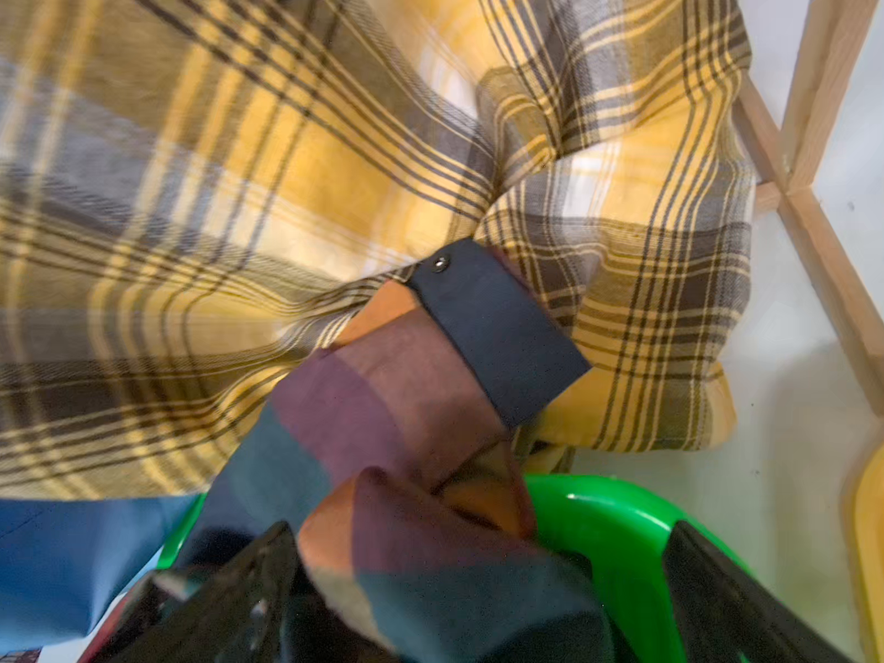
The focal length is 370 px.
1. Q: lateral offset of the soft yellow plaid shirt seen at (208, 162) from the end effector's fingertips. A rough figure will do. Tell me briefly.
About 11 centimeters to the left, I think.
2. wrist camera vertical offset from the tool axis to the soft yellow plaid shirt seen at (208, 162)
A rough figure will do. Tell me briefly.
Jog 8 centimeters up.
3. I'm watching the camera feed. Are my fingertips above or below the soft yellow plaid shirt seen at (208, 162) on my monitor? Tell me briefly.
The fingertips appear below the soft yellow plaid shirt seen at (208, 162) in the picture.
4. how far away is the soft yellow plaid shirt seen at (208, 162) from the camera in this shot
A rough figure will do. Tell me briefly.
I'd estimate 15 centimeters.
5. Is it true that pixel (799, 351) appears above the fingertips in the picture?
Yes.
